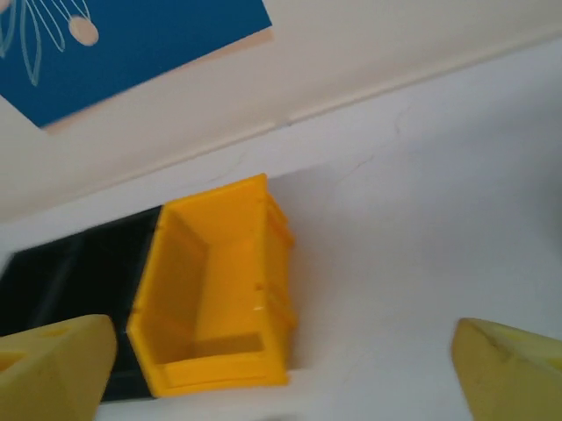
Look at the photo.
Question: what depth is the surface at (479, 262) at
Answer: around 11.0 inches

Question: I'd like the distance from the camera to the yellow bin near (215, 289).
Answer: around 14.5 inches

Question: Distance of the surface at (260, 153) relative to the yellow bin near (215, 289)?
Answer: around 8.3 inches

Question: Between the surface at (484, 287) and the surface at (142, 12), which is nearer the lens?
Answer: the surface at (484, 287)

